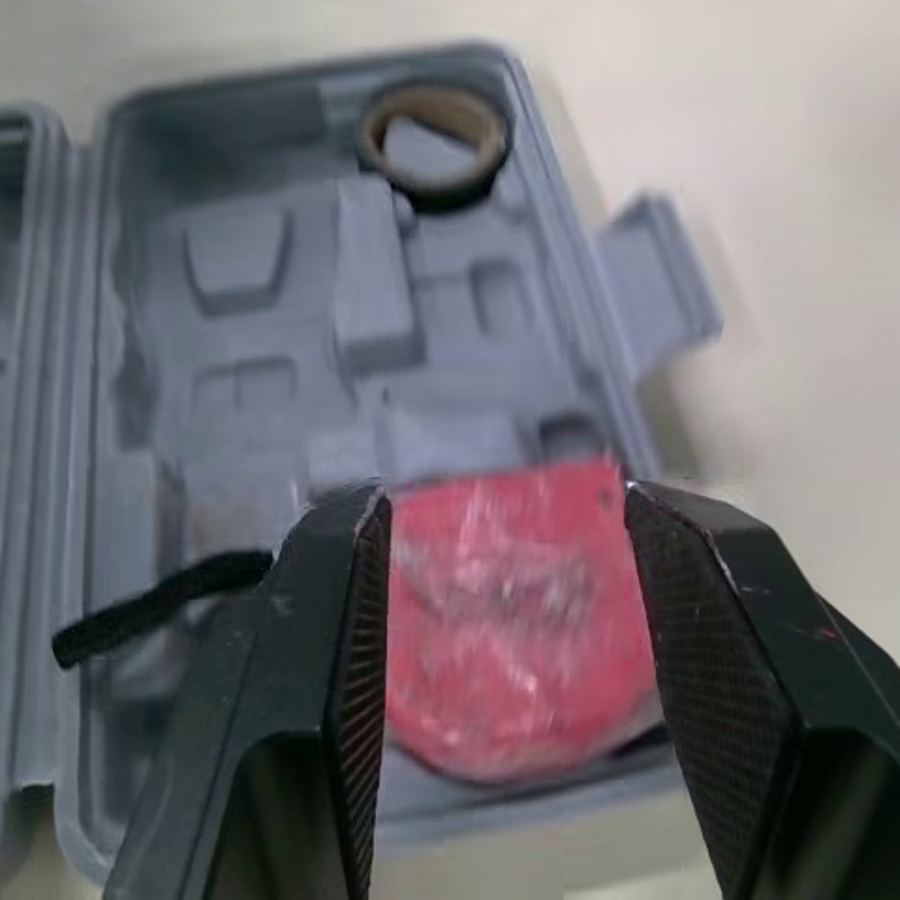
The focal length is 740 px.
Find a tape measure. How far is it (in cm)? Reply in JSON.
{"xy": [508, 617], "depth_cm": 13.8}
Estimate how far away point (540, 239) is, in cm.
18.9
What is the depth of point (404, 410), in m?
0.171
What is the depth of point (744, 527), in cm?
7.5
